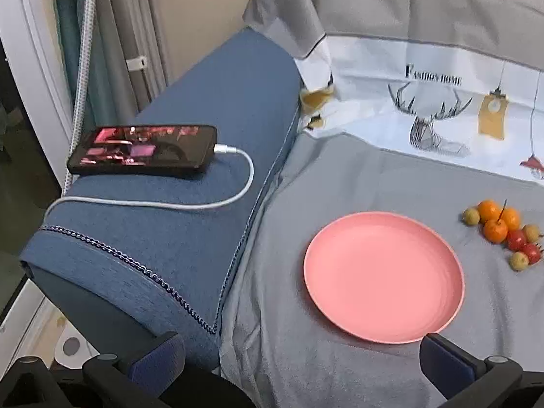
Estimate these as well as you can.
(1) Looking at the pink plate, how wide is it? Tell me briefly.
Solution: I'd estimate 19.9 cm.
(2) Depth estimate for the pink plate, please. Tell me briefly.
Solution: Around 44.8 cm.
(3) ok so the phone and the blue fabric armrest, which one is further away from the camera in this shot
Tell me briefly.
Solution: Farther: the phone
